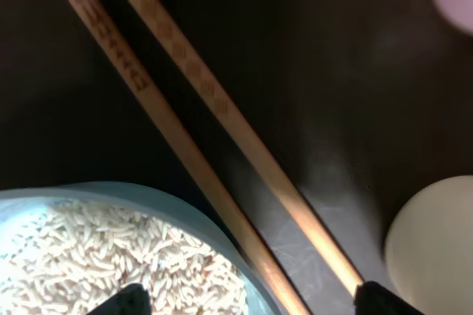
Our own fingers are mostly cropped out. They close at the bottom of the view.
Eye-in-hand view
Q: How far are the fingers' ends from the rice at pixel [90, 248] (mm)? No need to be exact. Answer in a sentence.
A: Right now, the rice is 62 millimetres from the gripper tips.
